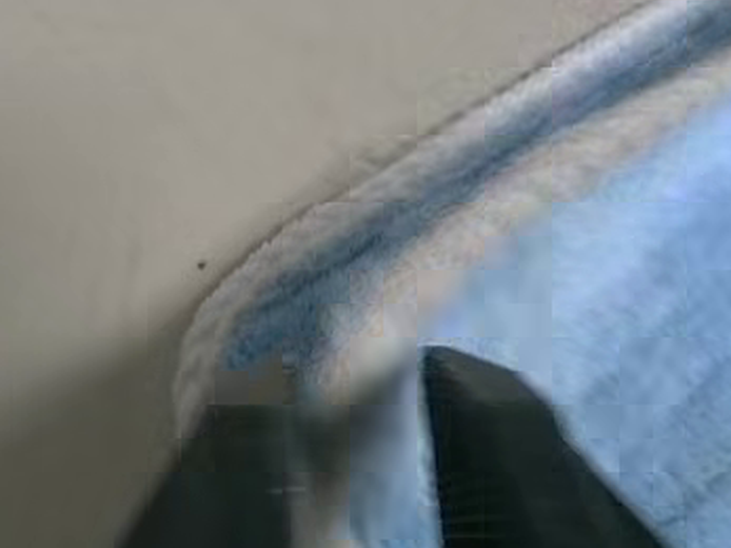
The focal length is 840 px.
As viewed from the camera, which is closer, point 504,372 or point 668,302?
point 504,372

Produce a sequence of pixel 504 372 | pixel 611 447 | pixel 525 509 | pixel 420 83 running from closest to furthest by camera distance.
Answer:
1. pixel 525 509
2. pixel 504 372
3. pixel 611 447
4. pixel 420 83

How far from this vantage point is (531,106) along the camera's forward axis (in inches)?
6.33

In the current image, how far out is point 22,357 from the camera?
12.5 cm

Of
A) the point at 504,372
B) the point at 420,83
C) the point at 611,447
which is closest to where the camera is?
the point at 504,372

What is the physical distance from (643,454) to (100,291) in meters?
0.09

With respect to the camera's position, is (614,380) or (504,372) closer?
(504,372)

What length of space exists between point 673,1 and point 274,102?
0.09 m

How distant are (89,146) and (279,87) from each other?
0.130ft

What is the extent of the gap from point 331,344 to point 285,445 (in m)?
0.04

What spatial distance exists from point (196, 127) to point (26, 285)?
1.77 inches

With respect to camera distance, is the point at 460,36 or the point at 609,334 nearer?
the point at 609,334

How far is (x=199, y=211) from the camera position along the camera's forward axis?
146 millimetres

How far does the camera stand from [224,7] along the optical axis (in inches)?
6.78

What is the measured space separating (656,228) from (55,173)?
0.351 feet

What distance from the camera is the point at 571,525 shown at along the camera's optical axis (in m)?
0.07

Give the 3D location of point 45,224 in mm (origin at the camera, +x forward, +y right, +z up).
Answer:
(138, -55, 9)

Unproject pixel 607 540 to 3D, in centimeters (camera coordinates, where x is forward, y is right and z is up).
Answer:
(6.8, 1.9, -2.2)

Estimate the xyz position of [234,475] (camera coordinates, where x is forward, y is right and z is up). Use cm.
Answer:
(7.0, -1.1, -1.7)

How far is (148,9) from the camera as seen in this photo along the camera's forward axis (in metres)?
0.17

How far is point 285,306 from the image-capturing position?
0.12 meters

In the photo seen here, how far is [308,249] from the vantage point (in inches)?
5.17

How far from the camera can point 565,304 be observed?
13.7 cm
